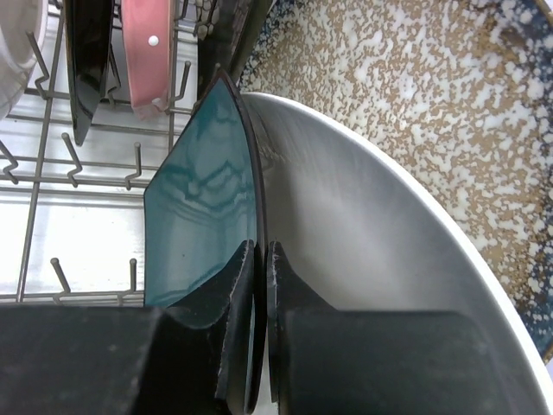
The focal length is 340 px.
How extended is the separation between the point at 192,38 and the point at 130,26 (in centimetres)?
21.2

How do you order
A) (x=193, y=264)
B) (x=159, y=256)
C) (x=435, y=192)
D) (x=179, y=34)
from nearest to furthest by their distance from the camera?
(x=435, y=192) → (x=193, y=264) → (x=159, y=256) → (x=179, y=34)

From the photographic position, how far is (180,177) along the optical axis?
23.7 cm

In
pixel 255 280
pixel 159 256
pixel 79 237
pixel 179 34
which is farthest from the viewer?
pixel 179 34

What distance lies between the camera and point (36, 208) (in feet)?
1.007

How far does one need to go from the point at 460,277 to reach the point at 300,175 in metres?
0.095

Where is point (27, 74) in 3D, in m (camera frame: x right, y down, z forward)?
(-0.189, -0.104, 0.254)

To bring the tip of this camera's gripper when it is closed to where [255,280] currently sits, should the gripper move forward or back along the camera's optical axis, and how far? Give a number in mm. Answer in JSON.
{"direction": "back", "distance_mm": 24}

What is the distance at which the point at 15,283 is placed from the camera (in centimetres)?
28.3

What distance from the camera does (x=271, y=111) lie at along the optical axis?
169 mm

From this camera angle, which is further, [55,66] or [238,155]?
[55,66]

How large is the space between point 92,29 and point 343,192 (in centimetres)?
17.4

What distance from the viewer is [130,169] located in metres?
0.340

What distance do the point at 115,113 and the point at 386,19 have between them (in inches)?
10.89

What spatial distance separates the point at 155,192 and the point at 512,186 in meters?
0.253

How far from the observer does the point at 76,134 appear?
27.1cm

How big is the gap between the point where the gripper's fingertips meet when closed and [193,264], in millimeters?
84

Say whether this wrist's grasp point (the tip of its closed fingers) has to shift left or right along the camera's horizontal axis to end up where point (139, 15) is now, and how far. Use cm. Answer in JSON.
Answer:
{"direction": "left", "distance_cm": 7.1}

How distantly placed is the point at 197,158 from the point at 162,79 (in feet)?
0.215

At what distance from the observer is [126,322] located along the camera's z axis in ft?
0.110

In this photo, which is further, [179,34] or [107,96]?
[179,34]

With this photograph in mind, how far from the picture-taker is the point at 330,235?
15.1cm

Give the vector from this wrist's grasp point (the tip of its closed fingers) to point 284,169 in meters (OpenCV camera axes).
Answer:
(0.010, -0.039, 0.028)

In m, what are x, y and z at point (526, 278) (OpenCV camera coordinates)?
(0.097, 0.026, 0.129)

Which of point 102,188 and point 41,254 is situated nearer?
point 41,254

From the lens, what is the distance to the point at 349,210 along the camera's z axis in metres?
0.136

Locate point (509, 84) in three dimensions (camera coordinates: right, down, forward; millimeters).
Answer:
(89, -49, 129)
